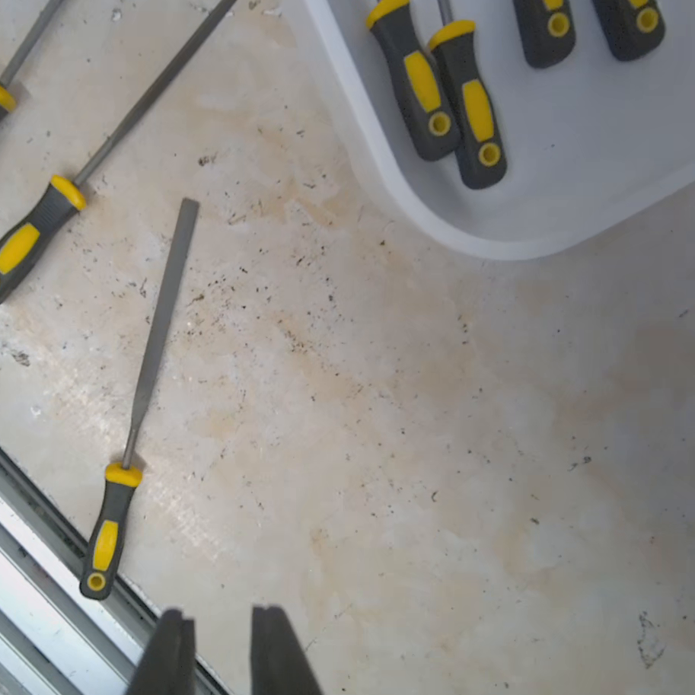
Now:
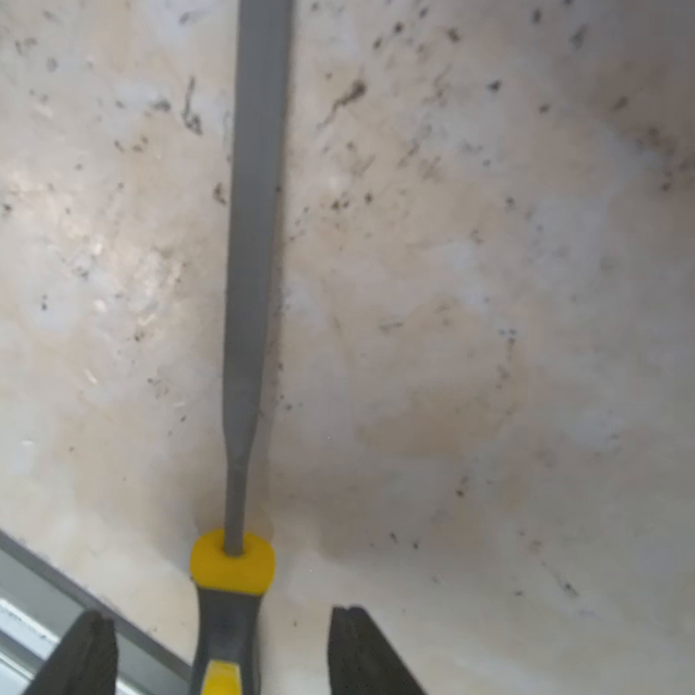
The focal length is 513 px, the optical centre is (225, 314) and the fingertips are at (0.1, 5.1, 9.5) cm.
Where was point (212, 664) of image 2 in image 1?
[105, 522]
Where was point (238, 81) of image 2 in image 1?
[162, 283]
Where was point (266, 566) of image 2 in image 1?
[138, 477]
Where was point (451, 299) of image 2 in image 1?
[224, 375]
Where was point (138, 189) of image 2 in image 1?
[117, 310]
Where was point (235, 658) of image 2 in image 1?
[117, 519]
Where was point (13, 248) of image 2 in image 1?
[58, 320]
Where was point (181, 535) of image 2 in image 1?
[100, 462]
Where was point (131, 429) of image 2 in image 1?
[88, 408]
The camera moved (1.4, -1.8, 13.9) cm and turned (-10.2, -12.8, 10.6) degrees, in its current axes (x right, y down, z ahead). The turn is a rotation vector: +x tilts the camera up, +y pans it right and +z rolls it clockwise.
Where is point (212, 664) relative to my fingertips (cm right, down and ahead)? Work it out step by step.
Match in image 1: (105, 522)
Lens distortion: small
Corrected for the turn = (105, 522) rotated by (10.2, 12.8, -10.6) degrees = (254, 426)
Parallax in y = 426 - 664 = -238 px
Pixels from centre = 426 - 314 = 112 px
Depth = (focal length * move down - pixels from centre * move ahead) / parallax = (513 * (-1.8) - 112 * 13.9) / (-238) = (-923.4 - 1556.8) / (-238) = -2480.2 / (-238) = 10.4 cm
Right of the camera ~ -0.3 cm
Down from the camera ~ 6.6 cm
Offset = (right, down, depth) - fingertips = (-0.3, 6.6, 10.4) - (0.1, 5.1, 9.5) = (-0.4, 1.5, 0.9) cm
Between the fingers? maybe
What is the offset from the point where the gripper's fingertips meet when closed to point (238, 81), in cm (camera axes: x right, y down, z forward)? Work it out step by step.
Match in image 1: (162, 283)
Lens distortion: small, but non-square pixels can throw off triangulation
Depth ~ 7.6 cm
Right of the camera ~ 0.2 cm
Down from the camera ~ -3.2 cm
Offset = (right, down, depth) - fingertips = (0.2, -3.2, 7.6) - (0.1, 5.1, 9.5) = (0.1, -8.3, -1.9) cm
Between the fingers? no
